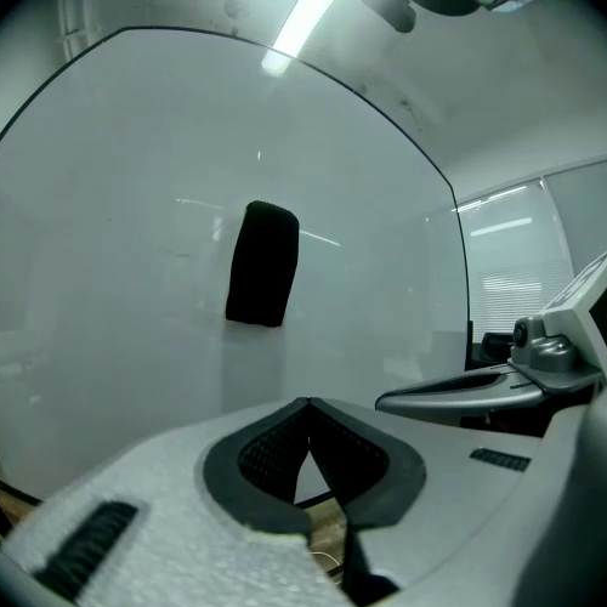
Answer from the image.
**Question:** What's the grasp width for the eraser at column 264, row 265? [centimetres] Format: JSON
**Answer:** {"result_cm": 6}

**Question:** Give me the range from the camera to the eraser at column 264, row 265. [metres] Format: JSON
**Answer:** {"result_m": 0.17}

